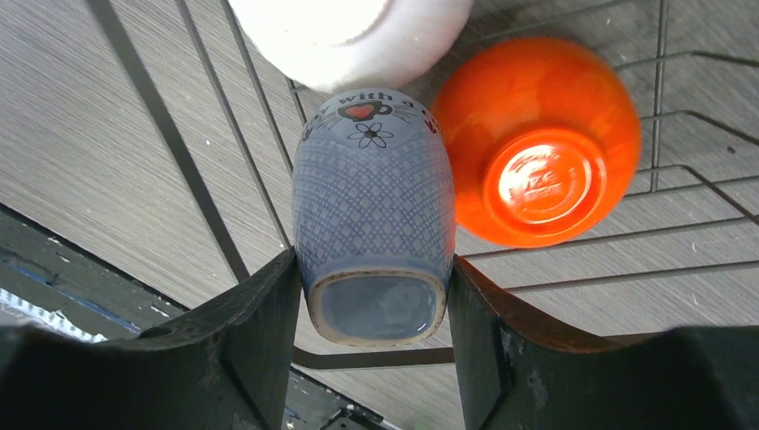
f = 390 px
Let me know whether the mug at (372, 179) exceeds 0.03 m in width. yep
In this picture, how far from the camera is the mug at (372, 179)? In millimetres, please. 125 mm
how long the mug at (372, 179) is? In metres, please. 0.096 m
